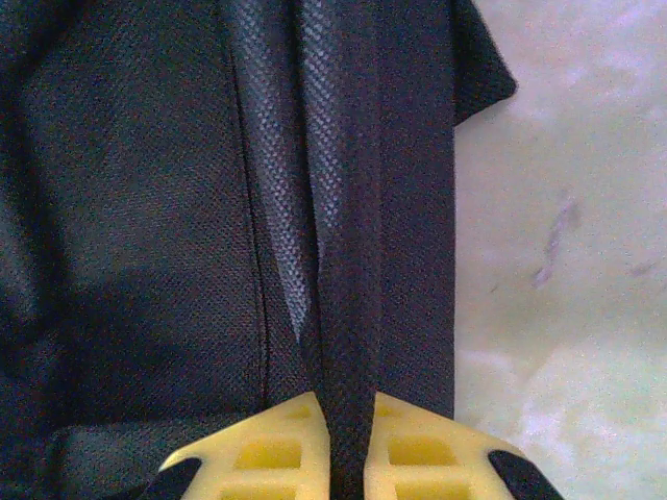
Prompt: Along the viewing direction, how far away is the surface at (128, 271)?
A) 40 cm
B) 24 cm
C) 15 cm
D) 9 cm
Response: C

Prompt: Along the viewing direction, how far away is the surface at (171, 123)?
A) 14 cm
B) 7 cm
Response: A

Prompt: Which lies at a shorter distance from the camera: the surface at (299, 163) or the surface at (583, 109)?
A) the surface at (583, 109)
B) the surface at (299, 163)
Response: B

